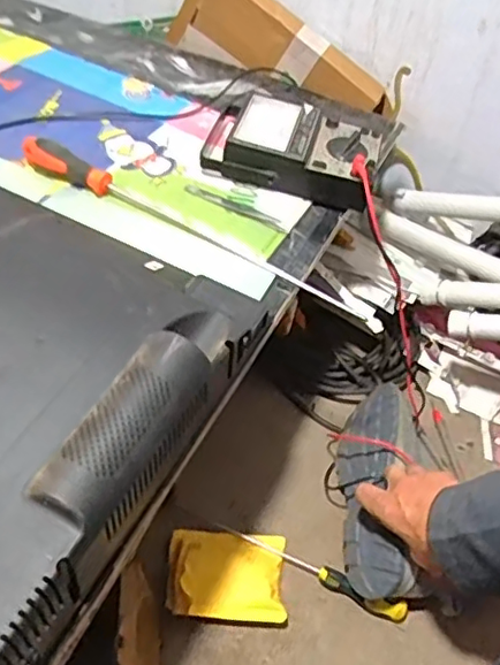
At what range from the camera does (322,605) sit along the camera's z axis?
73.8cm

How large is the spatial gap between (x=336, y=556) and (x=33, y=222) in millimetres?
486

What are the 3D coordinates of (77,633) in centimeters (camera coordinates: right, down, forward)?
(-11.1, 19.5, 44.0)

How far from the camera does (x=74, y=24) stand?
918mm

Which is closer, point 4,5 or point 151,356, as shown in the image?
point 151,356

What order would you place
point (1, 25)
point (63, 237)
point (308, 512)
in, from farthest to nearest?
point (1, 25) > point (308, 512) > point (63, 237)

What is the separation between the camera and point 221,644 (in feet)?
2.308

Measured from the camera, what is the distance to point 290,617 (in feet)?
2.383

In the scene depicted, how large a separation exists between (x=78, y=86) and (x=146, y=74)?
0.093 metres

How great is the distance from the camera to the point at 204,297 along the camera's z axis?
54.8 cm

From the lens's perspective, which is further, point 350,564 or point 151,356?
point 350,564

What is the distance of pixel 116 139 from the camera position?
739mm

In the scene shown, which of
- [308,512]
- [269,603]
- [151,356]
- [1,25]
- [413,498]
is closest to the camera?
[151,356]

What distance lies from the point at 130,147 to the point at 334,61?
0.966 ft

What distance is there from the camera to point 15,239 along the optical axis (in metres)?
0.542

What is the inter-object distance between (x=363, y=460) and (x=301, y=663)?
0.223 metres

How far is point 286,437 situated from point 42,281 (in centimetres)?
44.3

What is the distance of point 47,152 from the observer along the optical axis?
0.674 metres

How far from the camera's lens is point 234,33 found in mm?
845

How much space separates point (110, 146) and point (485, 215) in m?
0.485

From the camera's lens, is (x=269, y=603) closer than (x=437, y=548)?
No

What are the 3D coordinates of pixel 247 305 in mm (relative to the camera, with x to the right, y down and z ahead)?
(-2, -23, 557)

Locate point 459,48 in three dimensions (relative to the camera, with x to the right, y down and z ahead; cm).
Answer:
(26.4, -35.9, 82.8)
